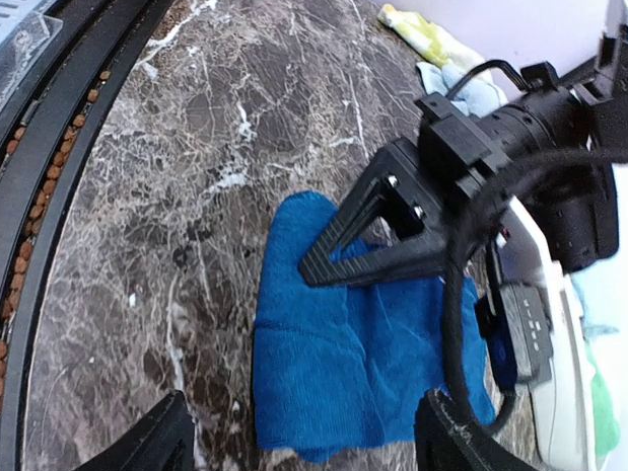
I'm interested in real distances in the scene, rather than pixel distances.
Q1. Any idea how far the spot at [552, 188] is from the spot at [53, 192]?
A1. 0.286 m

Q2. Determine whether the spot at [471, 371] is positioned at a distance of less than 0.13 m from the camera.
A2. no

Q3. i need the depth for the spot at [552, 188]
A3. 0.189 m

Q4. State how much farther from the camera the spot at [259, 164] is than the spot at [53, 192].
A4. 0.080 m

